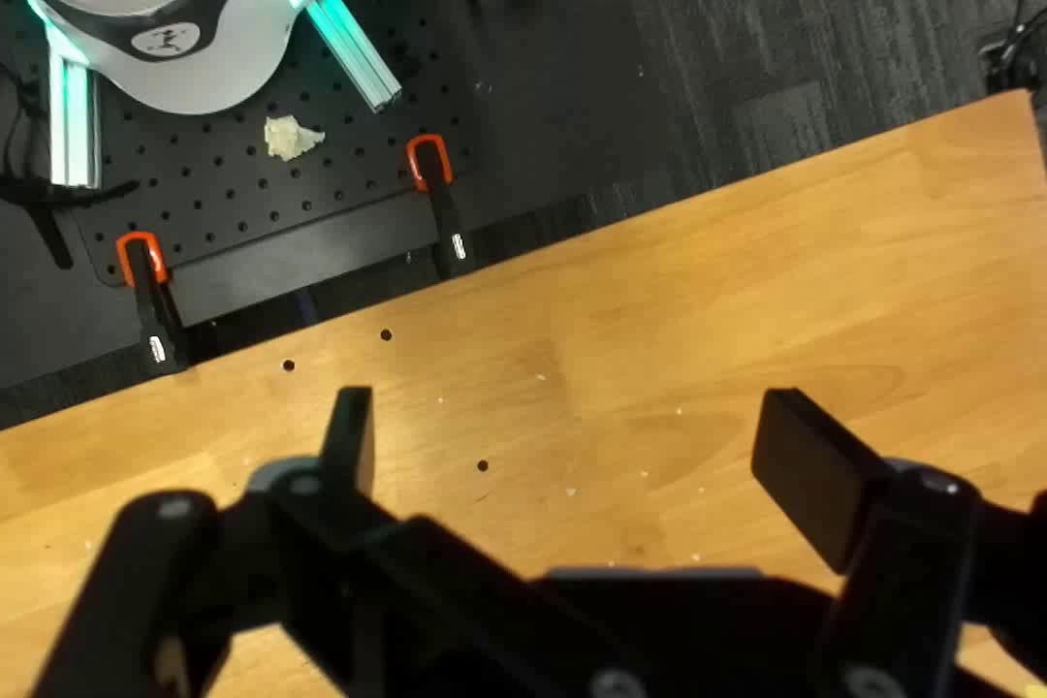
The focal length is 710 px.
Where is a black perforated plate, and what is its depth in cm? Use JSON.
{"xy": [220, 195], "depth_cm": 54.2}
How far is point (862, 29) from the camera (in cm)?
127.8
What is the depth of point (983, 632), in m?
0.645
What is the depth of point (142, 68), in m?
0.493
